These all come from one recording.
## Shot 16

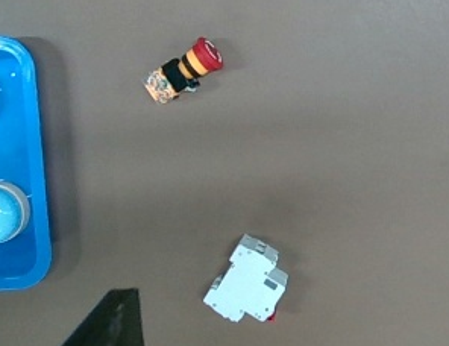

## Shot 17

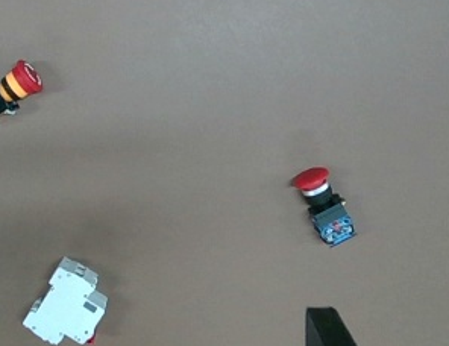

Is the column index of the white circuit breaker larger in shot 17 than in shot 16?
No
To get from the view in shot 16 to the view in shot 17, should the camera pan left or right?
Right
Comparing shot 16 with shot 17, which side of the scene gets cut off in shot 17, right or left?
Left
